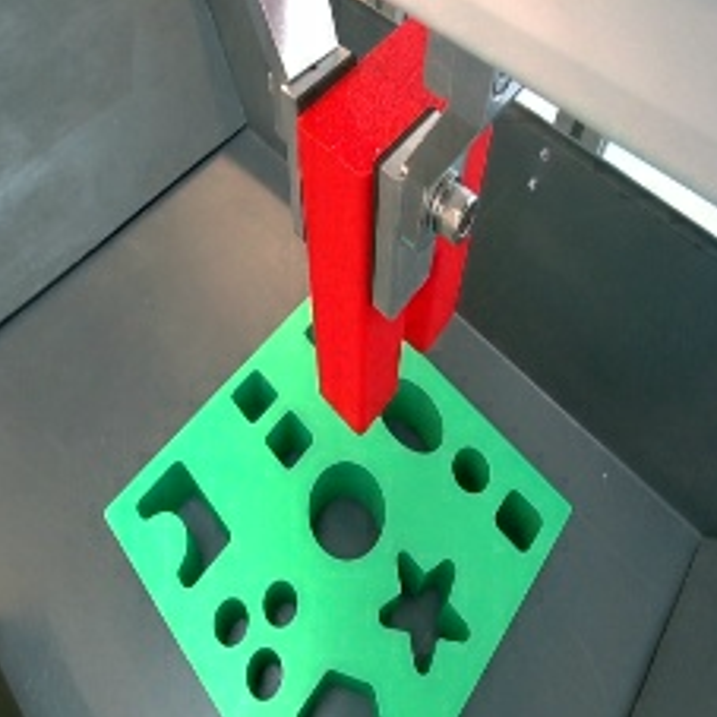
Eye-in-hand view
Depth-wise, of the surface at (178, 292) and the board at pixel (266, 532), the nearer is the board at pixel (266, 532).
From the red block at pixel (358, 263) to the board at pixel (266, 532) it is 229 mm.
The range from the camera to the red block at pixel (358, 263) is 136 mm.
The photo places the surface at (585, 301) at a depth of 365 mm.
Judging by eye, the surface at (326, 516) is 384 mm from the camera.
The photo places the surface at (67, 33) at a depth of 432 mm.
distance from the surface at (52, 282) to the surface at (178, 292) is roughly 126 mm
